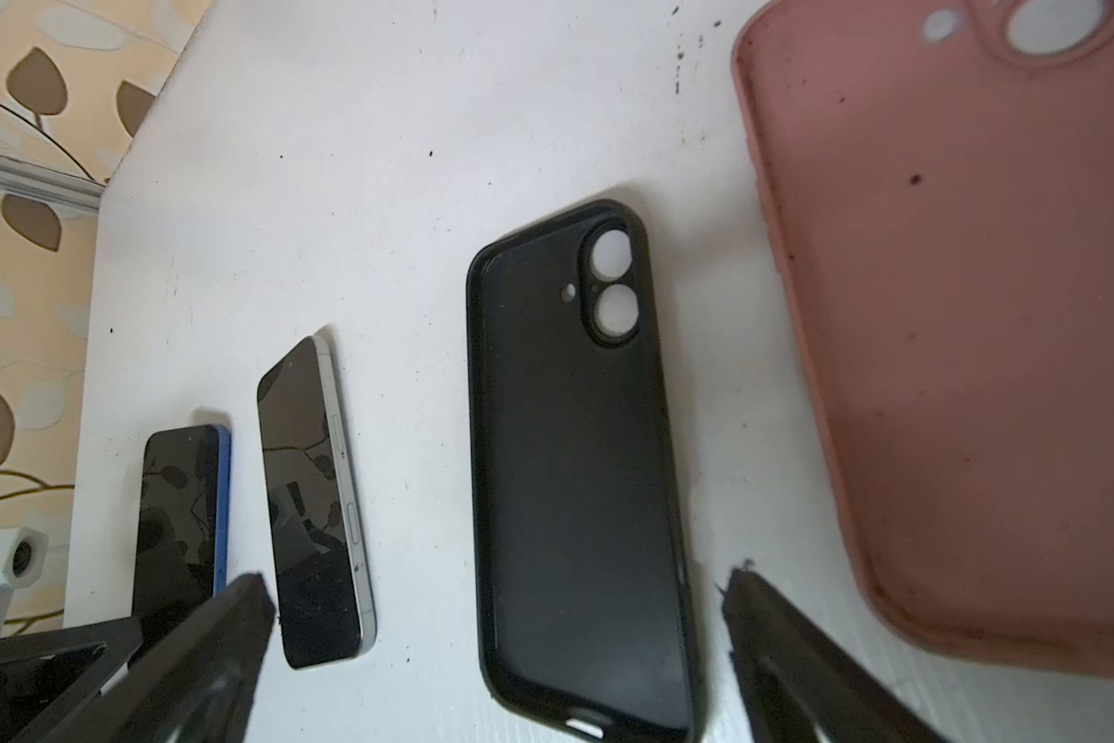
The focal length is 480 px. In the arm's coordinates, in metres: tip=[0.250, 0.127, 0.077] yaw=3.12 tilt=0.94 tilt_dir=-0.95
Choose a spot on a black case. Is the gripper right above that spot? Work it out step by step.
Black case: at (587, 627)
Where the gripper would land: (631, 550)
Offset right in the image ≈ -0.016 m
Offset up in the image ≈ -0.023 m
Image right, in the arm's axes = (cos(yaw), sin(yaw)) = (cos(3.12), sin(3.12)) = (-1.000, 0.022)
Image up, in the arm's axes = (-sin(yaw), cos(yaw)) = (-0.022, -1.000)
Move = offset right × image right + offset up × image up = -0.016 × (-1.000, 0.022) + (-0.023) × (-0.022, -1.000) = (0.017, 0.023) m
Goal = tip + move = (0.250, 0.127) + (0.017, 0.023) = (0.267, 0.150) m
Distance to move = √(0.017² + 0.023²) = 0.029 m
Lined up (within 0.02 m)? 0.029 ≥ 0.02, so no
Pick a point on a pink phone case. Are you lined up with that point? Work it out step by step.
Pink phone case: at (966, 167)
Where the gripper would land: (631, 550)
Offset right in the image ≈ 0.086 m
Offset up in the image ≈ 0.083 m
Image right, in the arm's axes = (cos(yaw), sin(yaw)) = (cos(3.12), sin(3.12)) = (-1.000, 0.022)
Image up, in the arm's axes = (-sin(yaw), cos(yaw)) = (-0.022, -1.000)
Move = offset right × image right + offset up × image up = 0.086 × (-1.000, 0.022) + 0.083 × (-0.022, -1.000) = (-0.088, -0.081) m
Goal = tip + move = (0.250, 0.127) + (-0.088, -0.081) = (0.162, 0.046) m
Distance to move = √((-0.088)² + (-0.081)²) = 0.120 m
Lined up (within 0.02 m)? 0.120 ≥ 0.02, so no
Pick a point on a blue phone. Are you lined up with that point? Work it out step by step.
Blue phone: at (183, 504)
Where the gripper would land: (631, 550)
Offset right in the image ≈ -0.324 m
Offset up in the image ≈ -0.007 m, ignoring height (the point only appears above the landing spot because of the viewpoint)
Image right, in the arm's axes = (cos(yaw), sin(yaw)) = (cos(3.12), sin(3.12)) = (-1.000, 0.022)
Image up, in the arm's axes = (-sin(yaw), cos(yaw)) = (-0.022, -1.000)
Move = offset right × image right + offset up × image up = -0.324 × (-1.000, 0.022) + (-0.007) × (-0.022, -1.000) = (0.324, 0.000) m
Goal = tip + move = (0.250, 0.127) + (0.324, 0.000) = (0.574, 0.127) m
Distance to move = √(0.324² + 0.000²) = 0.324 m
Lined up (within 0.02 m)? 0.324 ≥ 0.02, so no
